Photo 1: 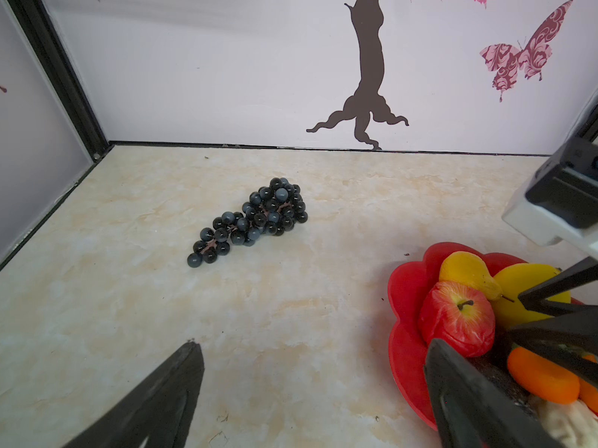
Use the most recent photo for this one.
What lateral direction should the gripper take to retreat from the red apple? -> Left.
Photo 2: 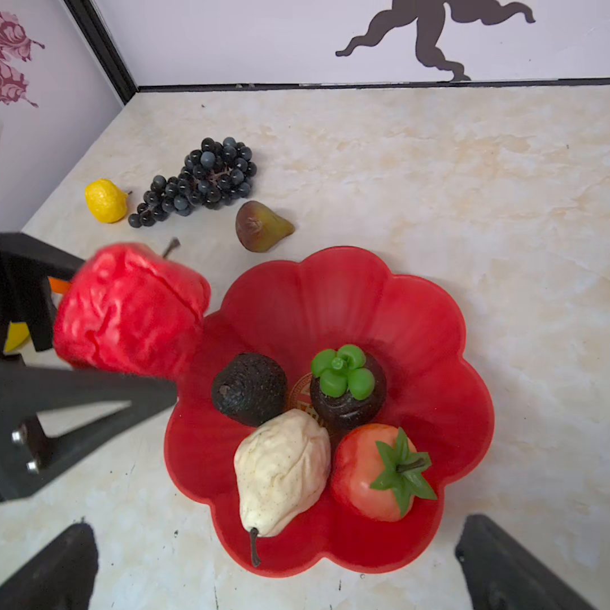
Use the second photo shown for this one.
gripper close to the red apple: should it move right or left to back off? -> Right.
